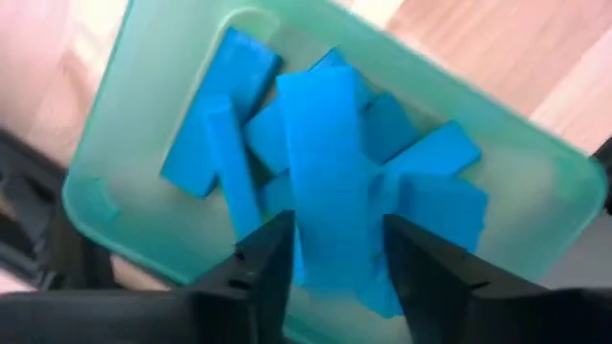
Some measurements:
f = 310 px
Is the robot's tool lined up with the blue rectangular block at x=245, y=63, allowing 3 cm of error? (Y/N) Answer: N.
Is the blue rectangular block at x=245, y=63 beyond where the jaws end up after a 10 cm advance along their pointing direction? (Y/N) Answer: N.
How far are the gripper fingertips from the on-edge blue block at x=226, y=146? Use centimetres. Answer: 7.2
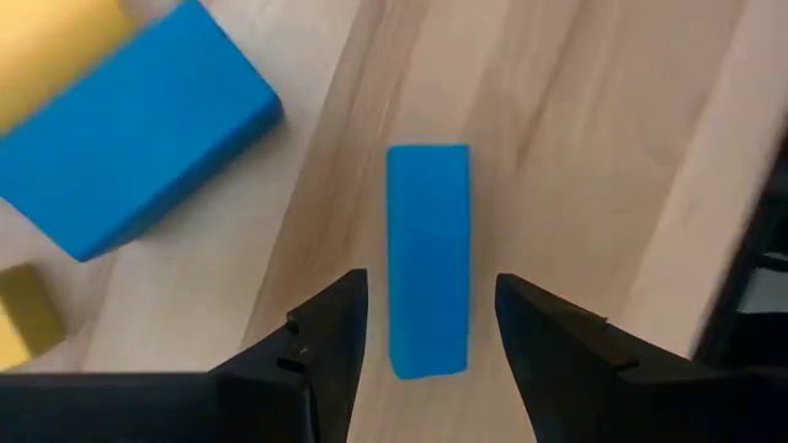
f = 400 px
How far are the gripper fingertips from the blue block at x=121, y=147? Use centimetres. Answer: 8.4
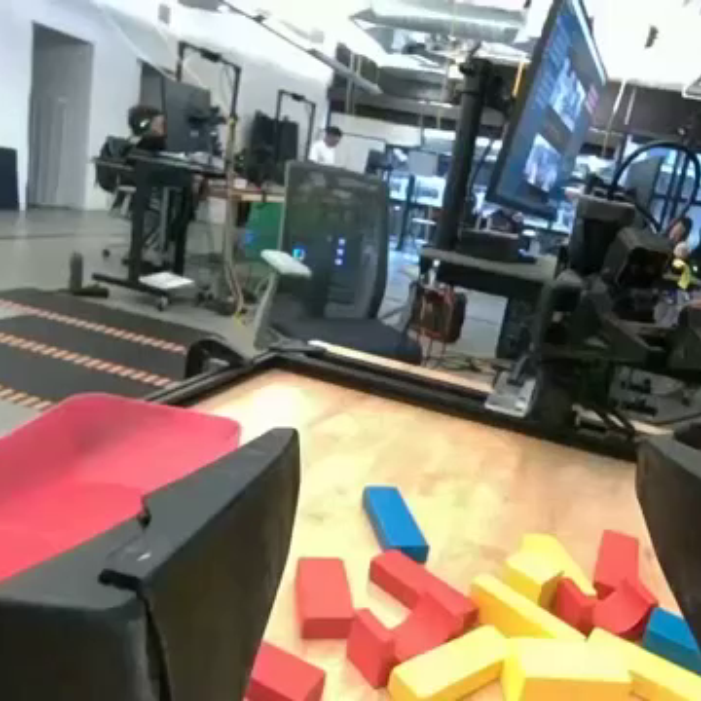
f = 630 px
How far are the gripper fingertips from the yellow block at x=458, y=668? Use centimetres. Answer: 27.8
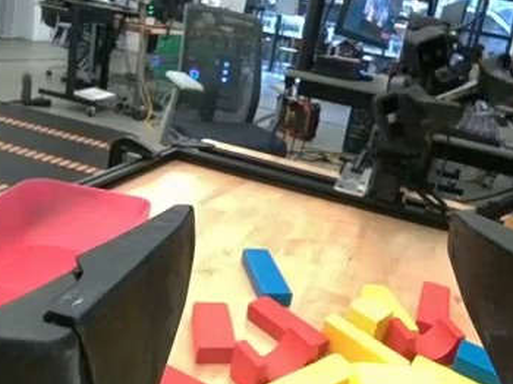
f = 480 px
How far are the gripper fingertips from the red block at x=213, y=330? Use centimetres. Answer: 31.0
